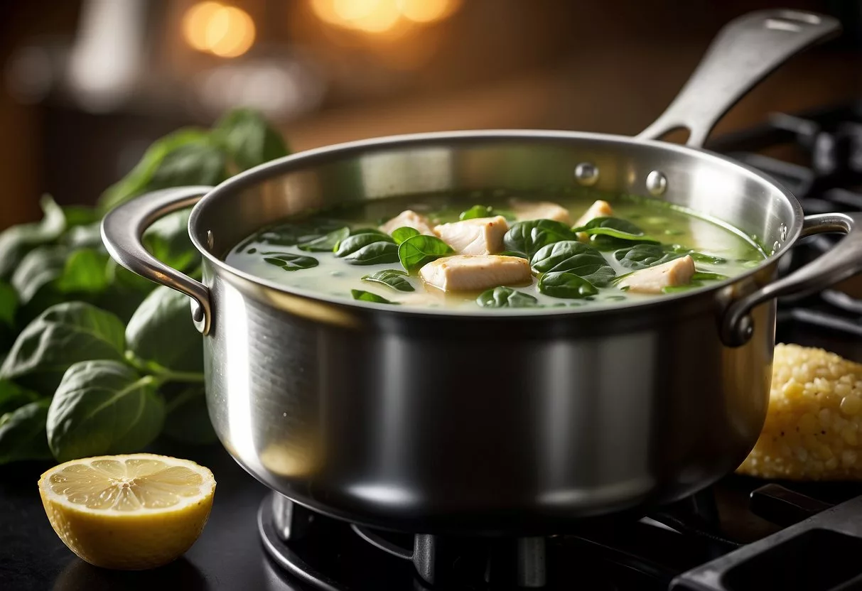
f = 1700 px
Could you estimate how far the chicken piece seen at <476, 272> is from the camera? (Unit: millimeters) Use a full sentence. Judging by eye, the chicken piece seen at <476, 272> is 636 millimetres from the camera.
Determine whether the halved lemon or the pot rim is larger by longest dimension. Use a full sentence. Taking the halved lemon and the pot rim at their real sizes, the bigger is the pot rim.
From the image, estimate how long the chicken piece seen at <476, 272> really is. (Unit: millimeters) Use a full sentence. The longest visible dimension of the chicken piece seen at <476, 272> is 42 millimetres.
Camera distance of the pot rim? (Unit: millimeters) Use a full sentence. The camera sees the pot rim at a depth of 751 millimetres.
